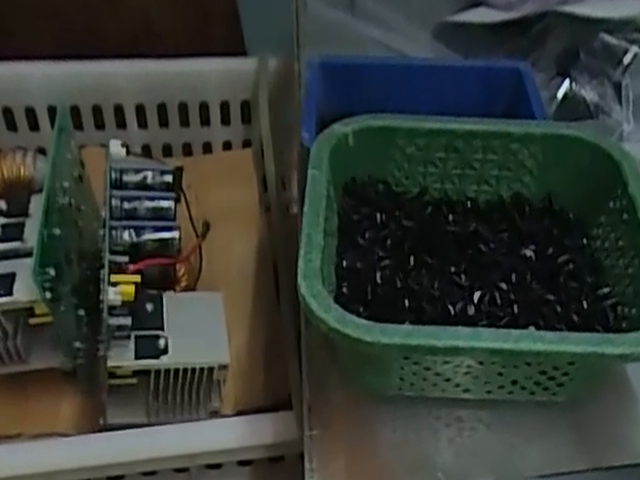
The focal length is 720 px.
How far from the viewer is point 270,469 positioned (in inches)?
19.27

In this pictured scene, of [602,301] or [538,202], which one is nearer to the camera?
[602,301]

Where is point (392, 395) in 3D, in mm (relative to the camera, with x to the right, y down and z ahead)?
(34, 74, 341)

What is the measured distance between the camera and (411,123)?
0.40 meters

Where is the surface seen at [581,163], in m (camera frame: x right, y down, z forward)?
(0.143, -0.042, 0.388)

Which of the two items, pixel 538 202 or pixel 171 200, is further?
pixel 171 200

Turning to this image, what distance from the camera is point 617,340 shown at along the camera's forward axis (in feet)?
0.94

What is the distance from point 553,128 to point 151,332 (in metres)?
0.26

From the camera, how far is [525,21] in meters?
0.52

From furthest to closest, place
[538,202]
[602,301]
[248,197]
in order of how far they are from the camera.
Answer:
[248,197]
[538,202]
[602,301]

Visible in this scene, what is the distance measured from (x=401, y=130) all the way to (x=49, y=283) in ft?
0.72

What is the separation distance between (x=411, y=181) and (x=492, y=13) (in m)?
0.22

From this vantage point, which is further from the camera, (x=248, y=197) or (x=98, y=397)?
(x=248, y=197)

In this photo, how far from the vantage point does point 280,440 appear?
42.6 centimetres

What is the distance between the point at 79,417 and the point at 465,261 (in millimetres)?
279

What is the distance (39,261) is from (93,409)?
0.11 m

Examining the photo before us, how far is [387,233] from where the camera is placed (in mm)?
387

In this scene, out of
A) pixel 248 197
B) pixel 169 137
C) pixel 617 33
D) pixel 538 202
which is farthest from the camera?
pixel 169 137

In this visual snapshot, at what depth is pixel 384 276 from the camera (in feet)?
1.19

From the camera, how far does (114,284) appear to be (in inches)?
16.20

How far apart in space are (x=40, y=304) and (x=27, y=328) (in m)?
0.03

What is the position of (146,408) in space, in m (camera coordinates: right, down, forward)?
(-0.111, 0.108, 0.465)

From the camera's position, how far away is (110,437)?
422 millimetres
